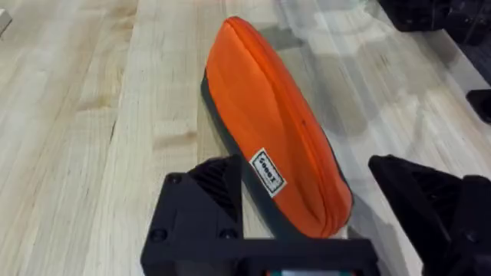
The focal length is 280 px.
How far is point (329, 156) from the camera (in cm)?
18.7
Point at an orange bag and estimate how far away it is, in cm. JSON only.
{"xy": [270, 130], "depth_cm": 21.6}
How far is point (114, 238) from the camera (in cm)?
23.8
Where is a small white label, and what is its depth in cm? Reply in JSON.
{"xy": [273, 181], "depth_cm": 22.6}
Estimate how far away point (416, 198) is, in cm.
12.6
